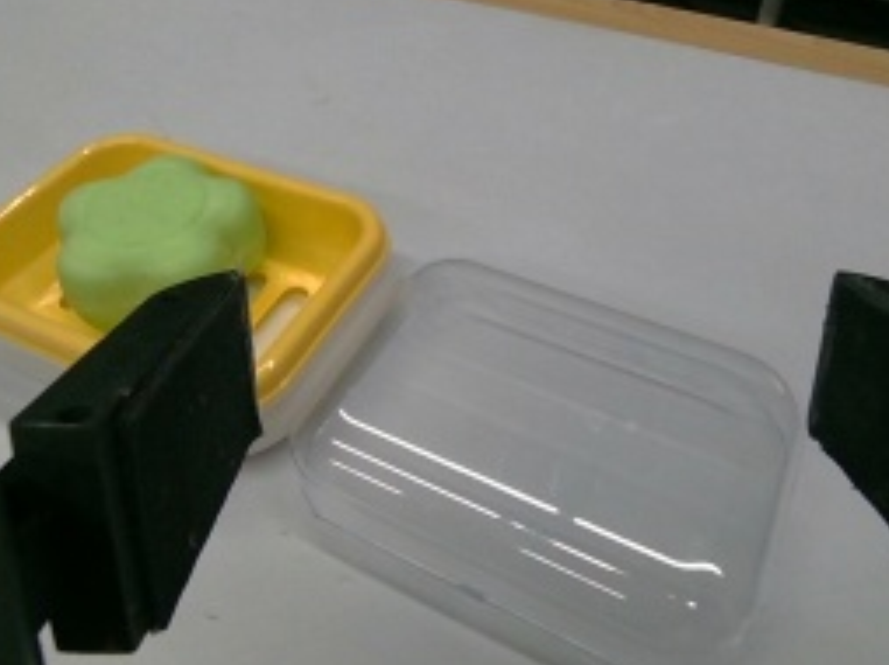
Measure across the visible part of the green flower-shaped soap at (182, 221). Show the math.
True size ~ 6.1 cm
Opposite edges: (58, 271), (250, 194)
Size in the image = sqrt((250 - 58)**2 + (271 - 194)**2) = 207 px
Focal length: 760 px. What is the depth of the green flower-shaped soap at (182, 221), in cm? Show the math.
Depth = focal length * true size / size in the image = 760 * 6.1 / 207 = 22.4 cm
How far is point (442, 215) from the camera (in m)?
0.304
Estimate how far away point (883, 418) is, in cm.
8.7
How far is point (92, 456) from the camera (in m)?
0.064
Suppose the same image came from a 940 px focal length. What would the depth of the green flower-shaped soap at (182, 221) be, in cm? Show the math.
Depth = focal length * true size / size in the image = 940 * 6.1 / 207 = 27.7 cm
